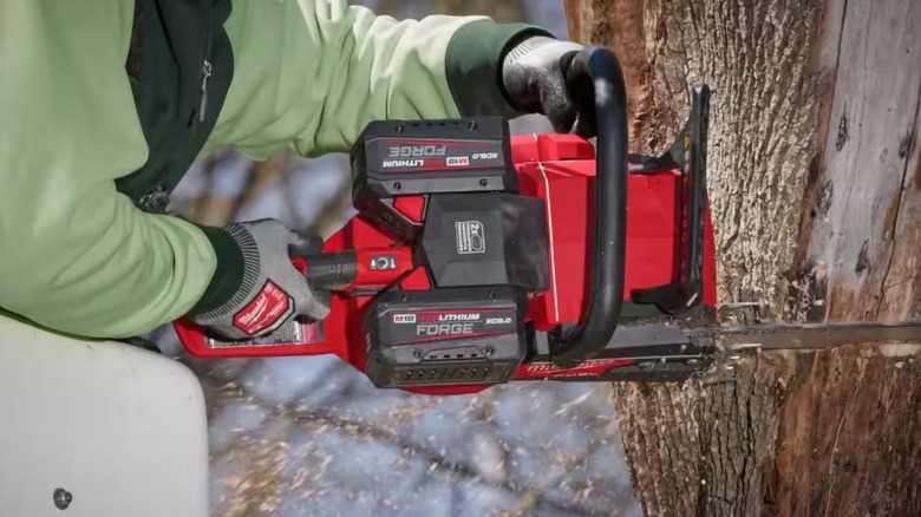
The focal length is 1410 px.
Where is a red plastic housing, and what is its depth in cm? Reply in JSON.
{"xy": [568, 256], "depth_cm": 118.4}
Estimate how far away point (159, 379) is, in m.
1.197
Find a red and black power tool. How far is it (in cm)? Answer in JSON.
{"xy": [510, 255], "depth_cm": 117.2}
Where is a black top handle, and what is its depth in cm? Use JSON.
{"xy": [609, 202], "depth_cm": 111.4}
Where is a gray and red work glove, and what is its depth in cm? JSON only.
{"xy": [265, 285], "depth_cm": 116.7}
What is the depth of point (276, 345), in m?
1.268
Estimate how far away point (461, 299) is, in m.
1.173
